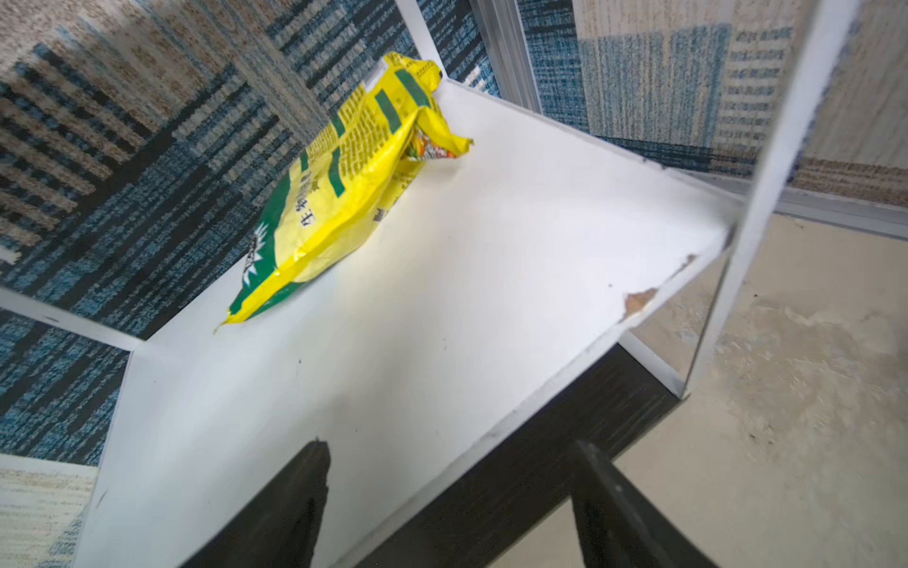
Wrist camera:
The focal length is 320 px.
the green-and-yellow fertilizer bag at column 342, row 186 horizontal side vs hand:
left
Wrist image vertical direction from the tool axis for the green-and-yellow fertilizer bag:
up
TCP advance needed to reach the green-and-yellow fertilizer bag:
0.102 metres
